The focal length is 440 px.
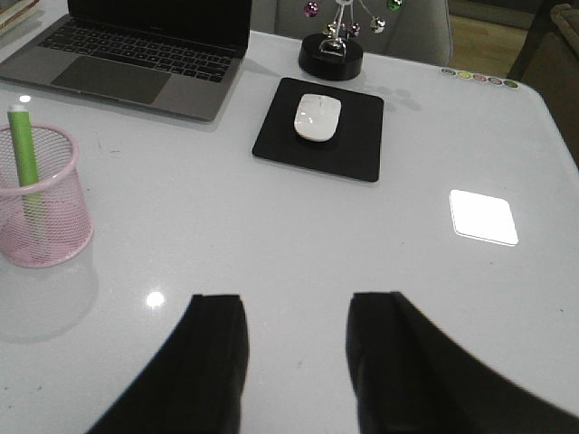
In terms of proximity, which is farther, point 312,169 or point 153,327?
point 312,169

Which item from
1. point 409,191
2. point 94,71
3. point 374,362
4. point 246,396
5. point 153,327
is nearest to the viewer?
point 374,362

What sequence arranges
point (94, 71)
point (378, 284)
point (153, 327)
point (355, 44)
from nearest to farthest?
point (153, 327) < point (378, 284) < point (94, 71) < point (355, 44)

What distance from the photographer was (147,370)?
8.3cm

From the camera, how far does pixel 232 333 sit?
0.094m

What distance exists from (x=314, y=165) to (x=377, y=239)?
0.131 m

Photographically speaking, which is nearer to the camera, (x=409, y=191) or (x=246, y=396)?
(x=246, y=396)

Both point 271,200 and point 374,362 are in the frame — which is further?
point 271,200

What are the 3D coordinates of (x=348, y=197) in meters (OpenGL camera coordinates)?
(0.074, 0.011, -0.531)

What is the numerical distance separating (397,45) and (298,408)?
753 millimetres

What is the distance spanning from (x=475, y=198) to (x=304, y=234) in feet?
0.770

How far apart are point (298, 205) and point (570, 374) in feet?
1.000

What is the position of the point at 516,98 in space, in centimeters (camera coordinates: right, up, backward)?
(38.7, 18.3, -75.8)

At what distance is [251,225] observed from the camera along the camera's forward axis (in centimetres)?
47.9

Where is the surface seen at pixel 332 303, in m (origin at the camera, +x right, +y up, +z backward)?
(0.043, -0.092, -0.424)

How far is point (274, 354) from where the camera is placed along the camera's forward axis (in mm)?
380

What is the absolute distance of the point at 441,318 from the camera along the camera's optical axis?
0.428m

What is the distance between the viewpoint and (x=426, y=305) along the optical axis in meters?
0.436

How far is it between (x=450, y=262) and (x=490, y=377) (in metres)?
0.428

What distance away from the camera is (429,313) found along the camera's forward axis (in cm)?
43.1

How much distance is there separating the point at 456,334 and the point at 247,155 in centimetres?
31.2

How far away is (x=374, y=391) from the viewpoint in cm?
8.1

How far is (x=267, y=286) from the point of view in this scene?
0.427 metres
